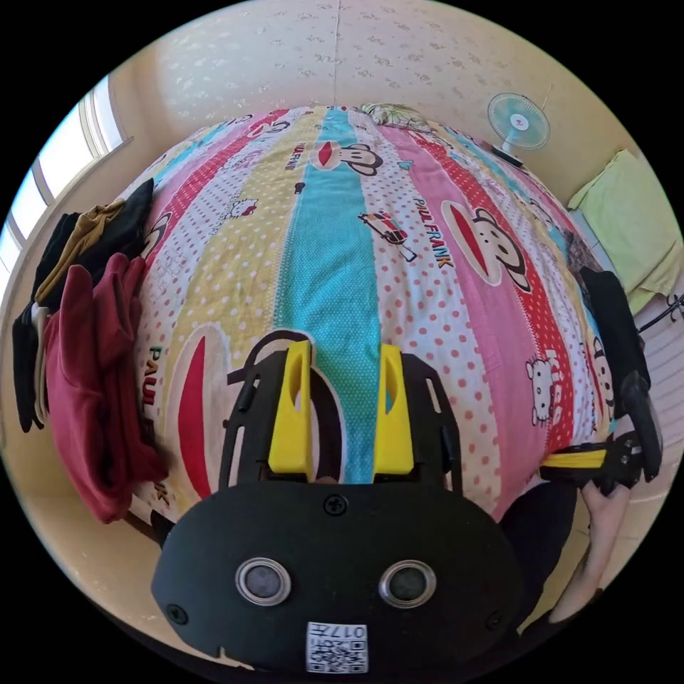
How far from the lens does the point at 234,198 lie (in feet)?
0.893

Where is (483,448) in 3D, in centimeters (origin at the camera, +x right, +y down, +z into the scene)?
(13.1, 9.4, 15.0)

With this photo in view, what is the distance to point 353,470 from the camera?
0.488ft

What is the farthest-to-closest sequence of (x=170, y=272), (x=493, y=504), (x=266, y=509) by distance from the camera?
(x=170, y=272) > (x=493, y=504) > (x=266, y=509)

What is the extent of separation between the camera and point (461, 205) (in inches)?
12.05

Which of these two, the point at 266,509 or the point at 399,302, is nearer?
the point at 266,509

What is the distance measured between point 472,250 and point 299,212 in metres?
0.272

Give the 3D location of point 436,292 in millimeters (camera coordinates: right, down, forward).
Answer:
(108, -67, 219)

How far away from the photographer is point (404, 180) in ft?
1.071

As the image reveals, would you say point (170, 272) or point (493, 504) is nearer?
point (493, 504)

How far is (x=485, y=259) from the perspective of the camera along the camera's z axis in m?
0.250

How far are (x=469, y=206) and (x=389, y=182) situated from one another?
176 mm

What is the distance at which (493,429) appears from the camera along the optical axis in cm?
15.8

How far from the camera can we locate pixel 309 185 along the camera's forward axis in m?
0.293

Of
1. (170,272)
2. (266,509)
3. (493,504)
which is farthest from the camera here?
(170,272)

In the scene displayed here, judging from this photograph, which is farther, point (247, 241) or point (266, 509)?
point (247, 241)

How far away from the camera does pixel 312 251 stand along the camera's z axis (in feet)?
0.761

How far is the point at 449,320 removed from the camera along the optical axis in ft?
0.667

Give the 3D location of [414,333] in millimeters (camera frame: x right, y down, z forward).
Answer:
(70, -16, 196)

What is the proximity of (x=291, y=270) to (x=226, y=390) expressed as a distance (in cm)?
14.9

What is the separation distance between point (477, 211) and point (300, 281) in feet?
1.301

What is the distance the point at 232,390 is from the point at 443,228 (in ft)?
1.212

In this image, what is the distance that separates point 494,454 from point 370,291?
0.214 m
